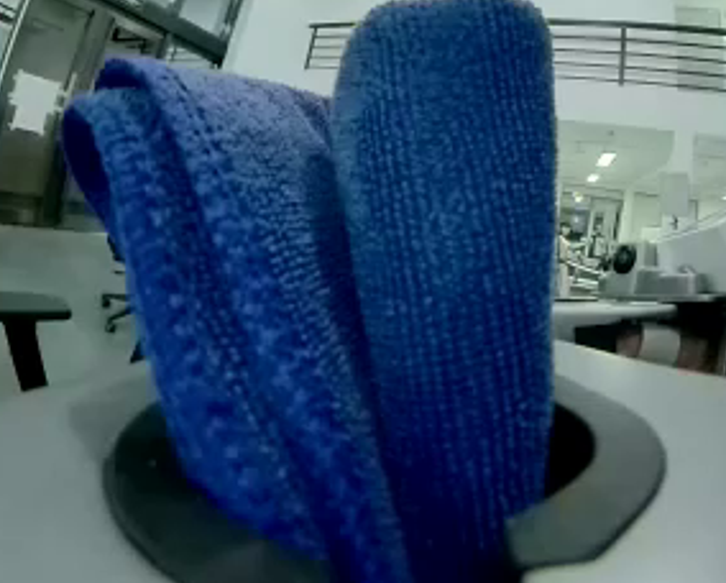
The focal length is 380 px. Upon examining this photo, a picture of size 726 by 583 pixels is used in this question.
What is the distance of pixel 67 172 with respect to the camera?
3303 mm

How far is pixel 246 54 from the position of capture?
164.58 inches

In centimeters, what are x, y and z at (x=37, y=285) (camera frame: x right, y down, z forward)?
(-216.8, 12.9, 227.3)

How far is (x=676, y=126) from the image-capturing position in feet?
9.95

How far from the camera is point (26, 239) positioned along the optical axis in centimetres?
294.8

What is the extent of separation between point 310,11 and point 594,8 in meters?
4.02

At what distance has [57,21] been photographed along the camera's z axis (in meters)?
2.50

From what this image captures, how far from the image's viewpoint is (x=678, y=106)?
296.0 cm

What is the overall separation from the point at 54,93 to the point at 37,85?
19.5 centimetres

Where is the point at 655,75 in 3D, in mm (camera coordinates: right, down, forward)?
(3145, -2005, 2996)

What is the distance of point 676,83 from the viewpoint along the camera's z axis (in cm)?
293.1

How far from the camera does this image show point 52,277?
8.078 feet

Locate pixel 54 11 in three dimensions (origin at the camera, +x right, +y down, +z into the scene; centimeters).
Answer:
(-303.3, -231.7, 242.9)

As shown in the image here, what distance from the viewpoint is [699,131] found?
9.617 ft
